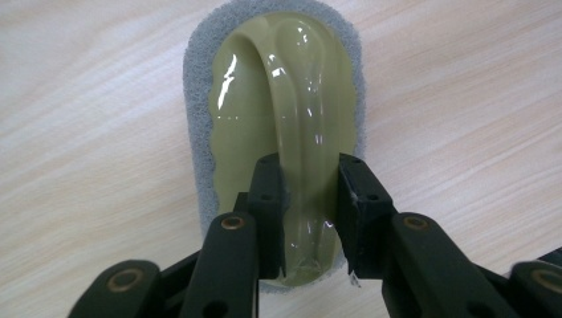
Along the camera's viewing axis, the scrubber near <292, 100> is 8.9 centimeters out.
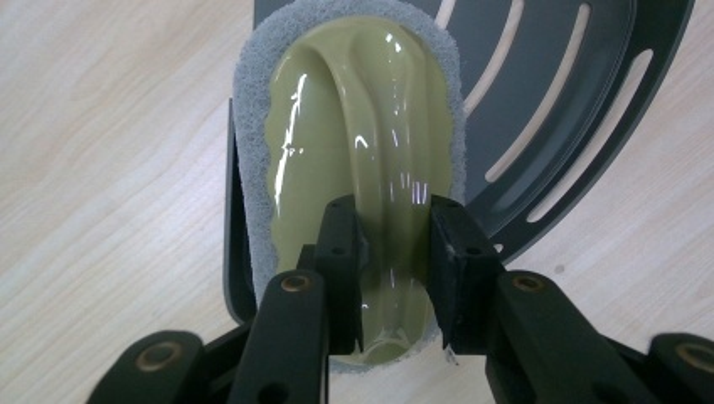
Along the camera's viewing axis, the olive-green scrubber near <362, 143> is 9.0 centimeters out.
